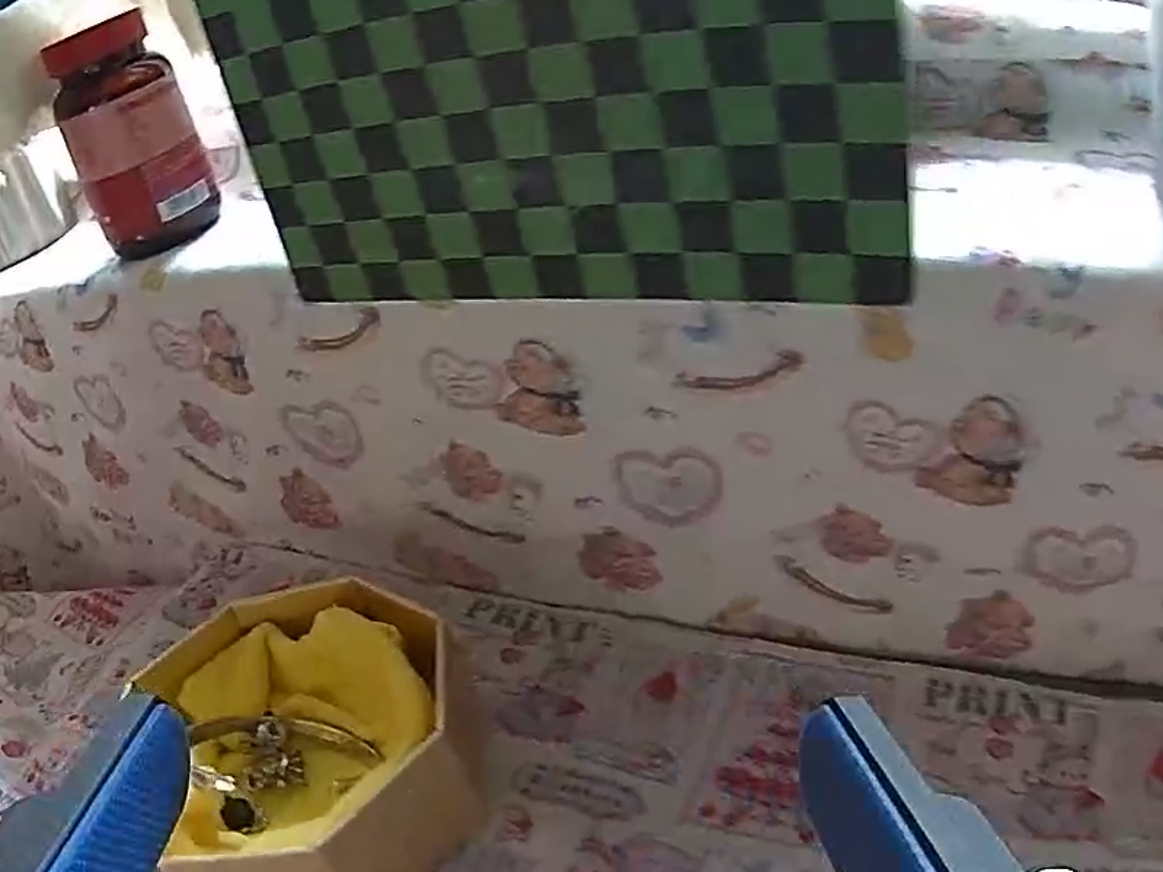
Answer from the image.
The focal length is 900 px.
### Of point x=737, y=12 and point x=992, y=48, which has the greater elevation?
Point x=737, y=12 is higher.

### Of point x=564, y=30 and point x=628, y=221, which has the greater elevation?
It's point x=564, y=30.

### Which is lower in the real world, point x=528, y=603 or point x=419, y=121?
It's point x=528, y=603.

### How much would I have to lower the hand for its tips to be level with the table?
I'd estimate 5.2 inches.

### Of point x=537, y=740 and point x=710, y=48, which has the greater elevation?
Point x=710, y=48 is higher.

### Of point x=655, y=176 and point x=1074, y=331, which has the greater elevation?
Point x=655, y=176 is higher.

